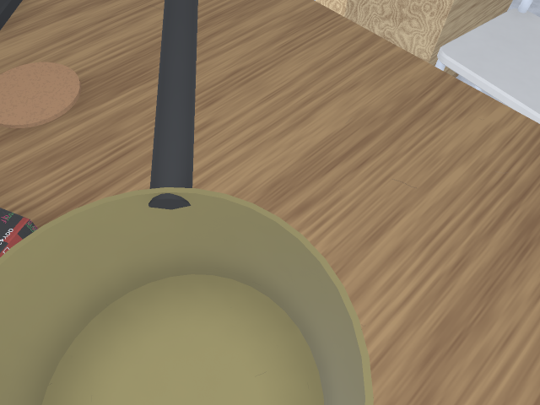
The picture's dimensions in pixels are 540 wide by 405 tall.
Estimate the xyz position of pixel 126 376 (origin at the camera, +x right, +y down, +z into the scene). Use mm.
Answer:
(-84, 102, 233)

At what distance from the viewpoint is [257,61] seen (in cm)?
40.9

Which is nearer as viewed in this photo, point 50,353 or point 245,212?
point 245,212

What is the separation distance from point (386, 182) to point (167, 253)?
0.18m

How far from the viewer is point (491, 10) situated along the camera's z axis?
157.5cm

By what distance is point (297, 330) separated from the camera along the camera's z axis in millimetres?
250

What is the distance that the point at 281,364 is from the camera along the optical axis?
0.24 m

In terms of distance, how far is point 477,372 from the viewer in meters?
0.24

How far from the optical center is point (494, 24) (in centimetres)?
124.6

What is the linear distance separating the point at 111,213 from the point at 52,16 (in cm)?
36.4

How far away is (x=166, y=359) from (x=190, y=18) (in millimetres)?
209

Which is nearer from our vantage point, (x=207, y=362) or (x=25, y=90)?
(x=207, y=362)

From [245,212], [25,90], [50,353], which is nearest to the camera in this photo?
[245,212]

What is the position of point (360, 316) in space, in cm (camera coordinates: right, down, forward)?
(5.9, 7.4, 26.0)

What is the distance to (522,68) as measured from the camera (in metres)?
1.12

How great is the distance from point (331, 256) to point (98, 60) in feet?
1.01

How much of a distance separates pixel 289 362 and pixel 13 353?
5.76 inches

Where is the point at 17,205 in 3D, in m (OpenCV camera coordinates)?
(-0.192, 0.002, 0.303)

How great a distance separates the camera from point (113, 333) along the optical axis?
246 mm

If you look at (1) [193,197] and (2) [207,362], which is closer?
(1) [193,197]

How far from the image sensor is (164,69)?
0.23m

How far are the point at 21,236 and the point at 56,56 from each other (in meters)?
0.24

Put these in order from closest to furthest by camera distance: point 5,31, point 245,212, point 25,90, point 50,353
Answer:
1. point 245,212
2. point 50,353
3. point 25,90
4. point 5,31
